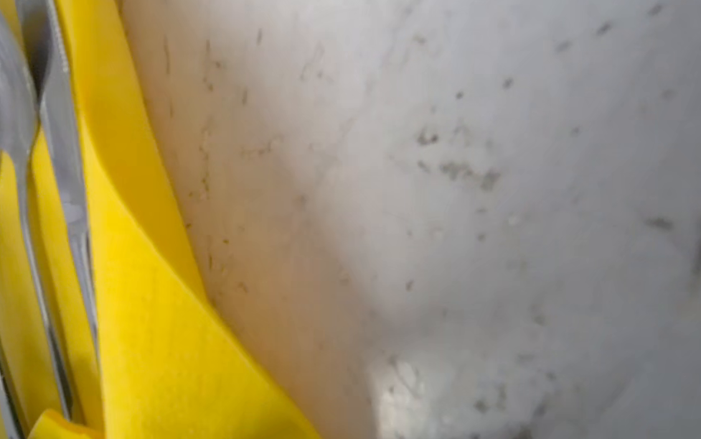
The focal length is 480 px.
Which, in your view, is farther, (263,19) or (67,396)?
(67,396)

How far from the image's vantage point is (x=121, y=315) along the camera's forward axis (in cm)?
9.2

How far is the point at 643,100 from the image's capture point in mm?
70

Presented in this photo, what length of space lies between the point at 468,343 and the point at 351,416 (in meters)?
0.028

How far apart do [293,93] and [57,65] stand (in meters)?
0.065

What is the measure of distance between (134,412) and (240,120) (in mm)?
60

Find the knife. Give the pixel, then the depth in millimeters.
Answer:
(49, 44), 109 millimeters

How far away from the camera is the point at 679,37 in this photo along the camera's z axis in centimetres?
6.8

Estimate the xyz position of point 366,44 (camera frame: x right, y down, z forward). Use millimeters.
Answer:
(2, -27, 84)

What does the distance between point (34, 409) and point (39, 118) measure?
3.47 inches

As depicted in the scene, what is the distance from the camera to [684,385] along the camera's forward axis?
0.073m

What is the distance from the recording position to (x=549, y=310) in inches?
3.09

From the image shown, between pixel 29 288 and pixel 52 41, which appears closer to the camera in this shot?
pixel 52 41

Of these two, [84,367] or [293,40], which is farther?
[84,367]

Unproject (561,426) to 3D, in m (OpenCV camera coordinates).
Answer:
(0.032, 0.031, 0.080)

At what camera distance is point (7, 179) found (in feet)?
0.431

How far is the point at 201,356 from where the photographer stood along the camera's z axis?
92 millimetres

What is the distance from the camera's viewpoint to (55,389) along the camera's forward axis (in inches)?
5.31
